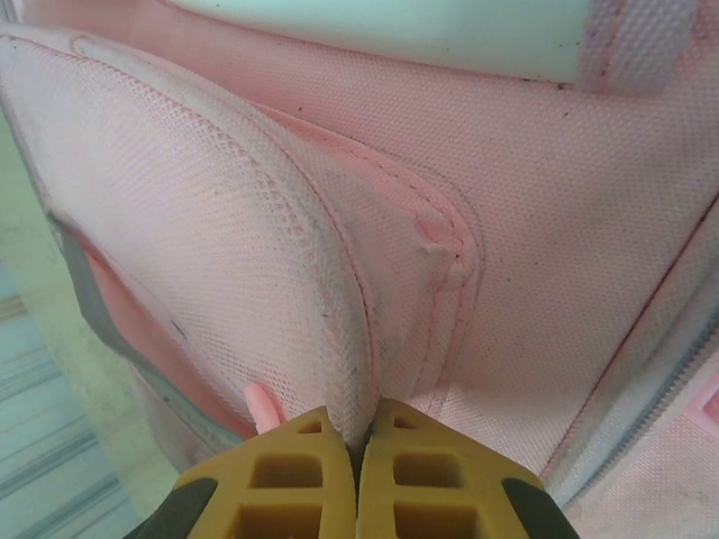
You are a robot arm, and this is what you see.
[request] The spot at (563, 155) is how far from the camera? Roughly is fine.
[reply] It's about 4 inches away.
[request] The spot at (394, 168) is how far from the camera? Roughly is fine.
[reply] It's about 5 inches away.
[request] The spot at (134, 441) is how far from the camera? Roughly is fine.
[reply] It's about 20 inches away.
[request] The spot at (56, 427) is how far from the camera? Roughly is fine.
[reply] It's about 23 inches away.
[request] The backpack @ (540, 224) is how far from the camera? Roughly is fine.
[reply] It's about 4 inches away.
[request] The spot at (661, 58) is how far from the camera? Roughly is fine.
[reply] It's about 3 inches away.
